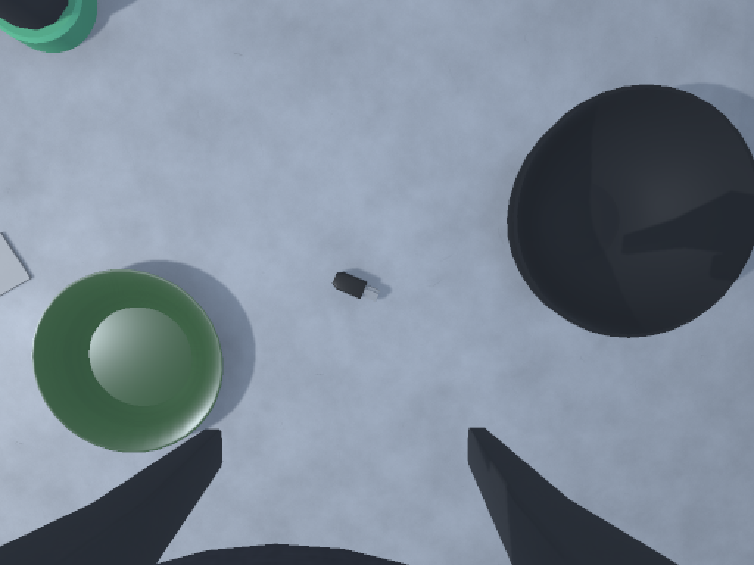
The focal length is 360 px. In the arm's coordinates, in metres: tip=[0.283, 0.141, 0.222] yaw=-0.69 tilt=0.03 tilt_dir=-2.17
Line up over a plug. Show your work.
Plug: at (354, 286)
Spot straight below the gripper: (361, 318)
Error right in the picture ≈ -0.007 m
Error up in the picture ≈ 0.036 m
Picture right, in the arm's axes = (cos(yaw), sin(yaw)) = (cos(-0.69), sin(-0.69)) = (0.771, -0.637)
Picture up, in the arm's axes = (-sin(yaw), cos(yaw)) = (0.637, 0.771)
Move = error right * picture right + error up * picture up = -0.007 * (0.771, -0.637) + 0.036 * (0.637, 0.771) = (0.018, 0.032) m
New position = tip + move = (0.283, 0.141) + (0.018, 0.032) = (0.301, 0.173) m
Length of the move = sqrt(0.018^2 + 0.032^2) = 0.037 m
Lined up already (within 0.02 m)? 0.037 >= 0.02, so no
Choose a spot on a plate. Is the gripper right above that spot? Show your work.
Plate: at (127, 361)
Spot straight below the gripper: (361, 318)
Error right in the picture ≈ -0.238 m
Error up in the picture ≈ -0.041 m
Picture right, in the arm's axes = (cos(yaw), sin(yaw)) = (cos(-0.69), sin(-0.69)) = (0.771, -0.637)
Picture up, in the arm's axes = (-sin(yaw), cos(yaw)) = (0.637, 0.771)
Move = error right * picture right + error up * picture up = -0.238 * (0.771, -0.637) + (-0.041) * (0.637, 0.771) = (-0.210, 0.120) m
New position = tip + move = (0.283, 0.141) + (-0.210, 0.120) = (0.073, 0.261) m
Length of the move = sqrt((-0.210)^2 + 0.120^2) = 0.242 m
Lined up (within 0.02 m)? 0.242 >= 0.02, so no
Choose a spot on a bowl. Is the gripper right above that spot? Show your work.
Bowl: at (633, 211)
Spot straight below the gripper: (361, 318)
Error right in the picture ≈ 0.270 m
Error up in the picture ≈ 0.107 m
Picture right, in the arm's axes = (cos(yaw), sin(yaw)) = (cos(-0.69), sin(-0.69)) = (0.771, -0.637)
Picture up, in the arm's axes = (-sin(yaw), cos(yaw)) = (0.637, 0.771)
Move = error right * picture right + error up * picture up = 0.270 * (0.771, -0.637) + 0.107 * (0.637, 0.771) = (0.276, -0.089) m
New position = tip + move = (0.283, 0.141) + (0.276, -0.089) = (0.559, 0.052) m
Length of the move = sqrt(0.276^2 + (-0.089)^2) = 0.290 m
Lined up (within 0.02 m)? 0.290 >= 0.02, so no
